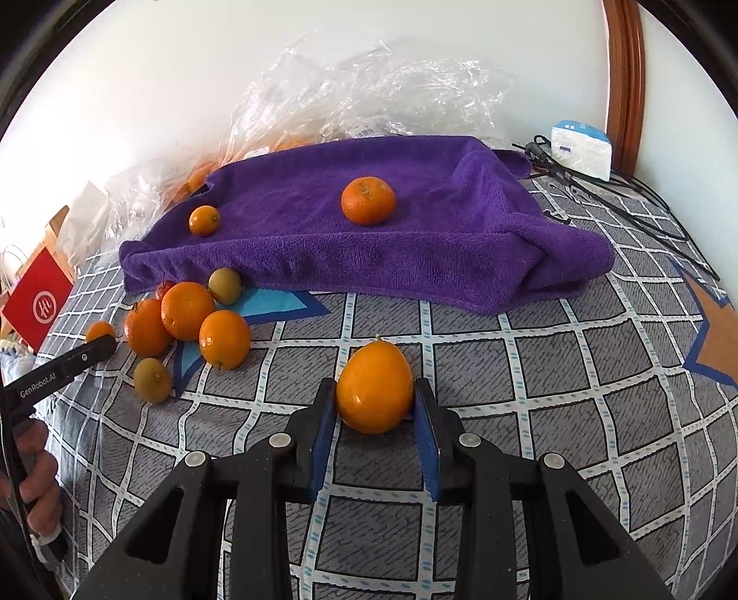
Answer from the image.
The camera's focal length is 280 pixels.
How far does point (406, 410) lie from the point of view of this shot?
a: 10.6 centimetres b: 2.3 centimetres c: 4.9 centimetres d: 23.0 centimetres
a

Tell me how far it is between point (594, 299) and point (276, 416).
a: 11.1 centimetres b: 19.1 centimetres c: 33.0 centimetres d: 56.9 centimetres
b

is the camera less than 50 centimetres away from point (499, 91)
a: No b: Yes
b

